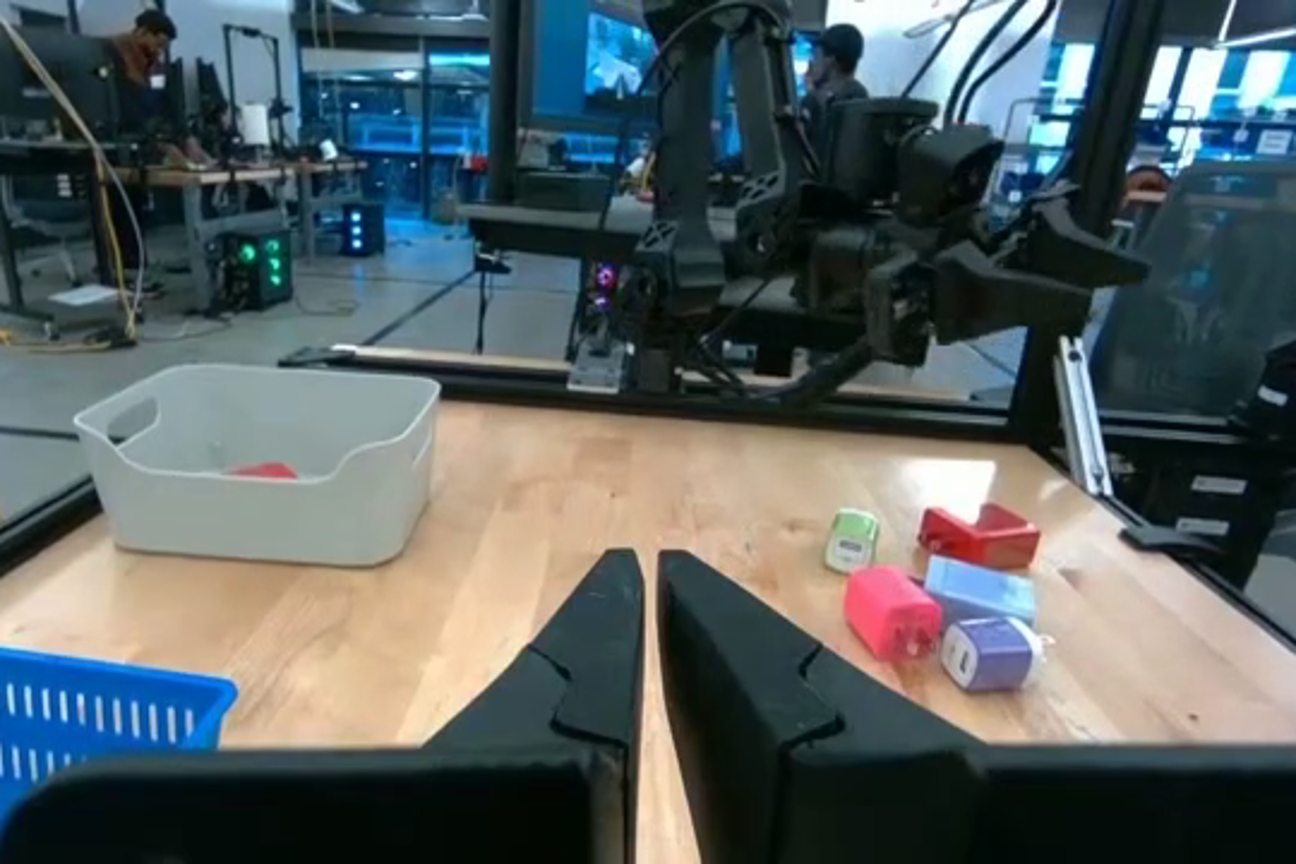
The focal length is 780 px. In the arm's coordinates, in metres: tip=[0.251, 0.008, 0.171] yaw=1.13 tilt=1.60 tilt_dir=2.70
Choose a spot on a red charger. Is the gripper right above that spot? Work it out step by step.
Red charger: pixel (889, 608)
Going straight down, the gripper lands: below the picture
Error right in the picture ~ 0.167 m
Error up in the picture ~ 0.270 m
Picture right, in the arm's axes = (cos(yaw), sin(yaw)) = (cos(1.13), sin(1.13)) = (0.427, 0.904)
Picture up, in the arm's axes = (-sin(yaw), cos(yaw)) = (-0.904, 0.427)
Move = error right * picture right + error up * picture up = 0.167 * (0.427, 0.904) + 0.270 * (-0.904, 0.427) = (-0.173, 0.266) m
New position = tip + move = (0.251, 0.008) + (-0.173, 0.266) = (0.078, 0.274) m
Length of the move = sqrt((-0.173)**2 + 0.266**2) = 0.317 m
Lined up (within 0.02 m)? 0.317 >= 0.02, so no
